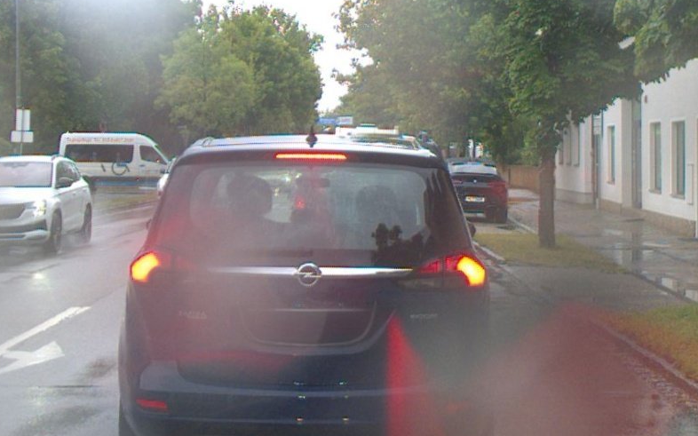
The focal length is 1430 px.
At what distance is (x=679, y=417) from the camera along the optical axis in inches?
347

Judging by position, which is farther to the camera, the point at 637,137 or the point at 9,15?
the point at 9,15

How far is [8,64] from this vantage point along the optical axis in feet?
168

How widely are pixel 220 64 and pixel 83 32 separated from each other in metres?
17.5

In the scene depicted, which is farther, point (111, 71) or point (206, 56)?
point (206, 56)

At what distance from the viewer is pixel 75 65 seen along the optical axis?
51.7m

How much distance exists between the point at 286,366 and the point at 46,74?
46.6m

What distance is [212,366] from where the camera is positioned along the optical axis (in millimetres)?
6224

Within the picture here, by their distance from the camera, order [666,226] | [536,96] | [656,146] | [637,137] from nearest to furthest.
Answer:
[536,96]
[666,226]
[656,146]
[637,137]

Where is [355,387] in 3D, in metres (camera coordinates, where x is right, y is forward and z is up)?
(0.03, 6.24, -0.70)

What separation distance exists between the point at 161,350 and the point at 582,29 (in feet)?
64.2

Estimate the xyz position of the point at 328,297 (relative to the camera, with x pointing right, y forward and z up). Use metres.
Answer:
(-0.09, 6.27, -0.33)

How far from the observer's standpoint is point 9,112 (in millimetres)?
51035

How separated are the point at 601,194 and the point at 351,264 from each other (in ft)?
128

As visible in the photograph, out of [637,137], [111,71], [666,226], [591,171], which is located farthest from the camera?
[111,71]

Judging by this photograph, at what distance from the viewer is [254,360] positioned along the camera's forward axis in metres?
6.27

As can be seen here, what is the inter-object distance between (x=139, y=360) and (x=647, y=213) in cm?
3098

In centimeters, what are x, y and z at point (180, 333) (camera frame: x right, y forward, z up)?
(-73, 632, -48)

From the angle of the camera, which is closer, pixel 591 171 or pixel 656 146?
pixel 656 146

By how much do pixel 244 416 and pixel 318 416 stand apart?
32cm

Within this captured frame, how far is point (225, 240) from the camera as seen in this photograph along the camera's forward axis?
6314mm

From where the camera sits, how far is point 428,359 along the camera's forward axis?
6.27 meters

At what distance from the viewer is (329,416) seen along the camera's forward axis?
20.4 ft
